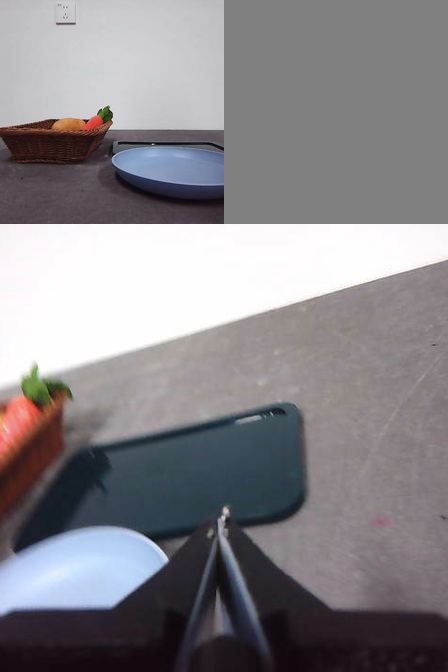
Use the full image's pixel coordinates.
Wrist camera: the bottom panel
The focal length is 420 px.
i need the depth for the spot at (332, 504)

Approximately 12.0 in

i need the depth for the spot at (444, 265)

Approximately 24.7 in

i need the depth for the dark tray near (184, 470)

Approximately 15.6 in

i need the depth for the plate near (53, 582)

Approximately 13.0 in

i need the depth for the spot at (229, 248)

Approximately 26.7 in

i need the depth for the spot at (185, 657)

Approximately 3.0 in

